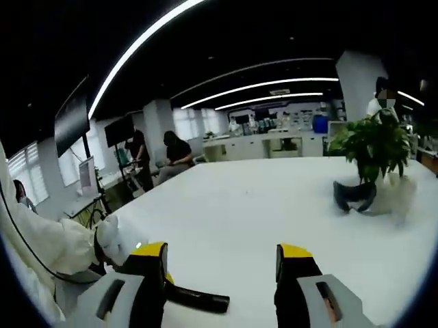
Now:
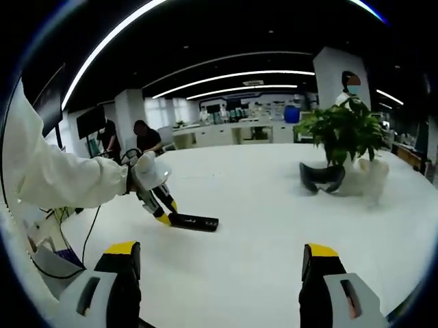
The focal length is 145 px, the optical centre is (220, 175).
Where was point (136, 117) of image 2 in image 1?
[165, 128]
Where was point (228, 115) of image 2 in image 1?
[257, 126]
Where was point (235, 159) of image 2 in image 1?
[268, 174]
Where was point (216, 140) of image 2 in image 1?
[246, 152]
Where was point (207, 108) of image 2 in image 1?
[235, 118]
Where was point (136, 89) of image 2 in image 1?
[164, 99]
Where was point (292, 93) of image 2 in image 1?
[318, 101]
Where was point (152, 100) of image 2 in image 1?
[180, 110]
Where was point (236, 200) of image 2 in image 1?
[270, 220]
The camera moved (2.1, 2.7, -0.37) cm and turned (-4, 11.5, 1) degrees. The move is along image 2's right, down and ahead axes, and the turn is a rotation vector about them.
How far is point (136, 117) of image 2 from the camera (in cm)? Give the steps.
Same point in image 1: (165, 128)
Lens distortion: too large to triangulate
Depth by eye ≈ 316.7 cm
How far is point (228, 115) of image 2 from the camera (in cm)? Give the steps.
Same point in image 1: (257, 126)
Lens distortion: small
Without the rotation = (257, 126) rotated by (4, -11.5, -1) degrees = (227, 116)
Parallax in x = 227 - 228 = -1 px, too small to triangulate
Depth by eye ≈ 473.1 cm
